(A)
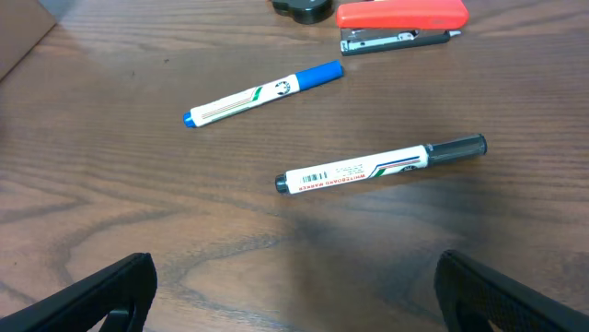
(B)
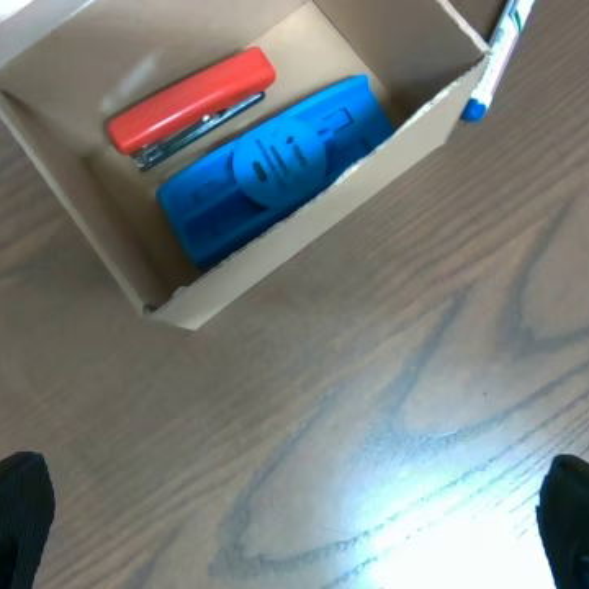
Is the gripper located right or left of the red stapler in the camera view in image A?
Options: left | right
left
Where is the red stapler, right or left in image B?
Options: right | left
left
